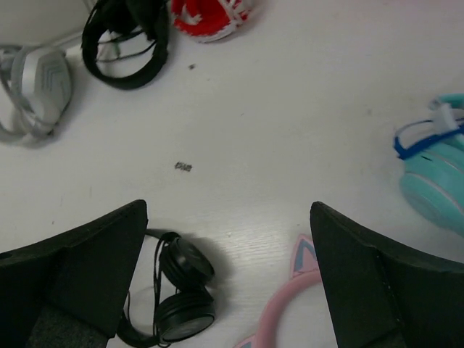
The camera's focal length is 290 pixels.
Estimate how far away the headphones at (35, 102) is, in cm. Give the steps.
Real size ≈ 15.3 cm
Edges: (35, 46), (35, 138)
Size in pixels = 138 - 46 = 92 px
Depth = focal length × real size / size in pixels = 290 × 15.3 / 92 = 48.2 cm
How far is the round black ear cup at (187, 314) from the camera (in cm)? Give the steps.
Real size ≈ 6.5 cm
Edges: (155, 323), (214, 308)
Size in pixels = √((214 - 155)² + (323 - 308)²) = 61 px
Depth = focal length × real size / size in pixels = 290 × 6.5 / 61 = 30.9 cm
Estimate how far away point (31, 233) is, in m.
0.490
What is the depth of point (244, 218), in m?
0.370
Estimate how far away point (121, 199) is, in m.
0.444
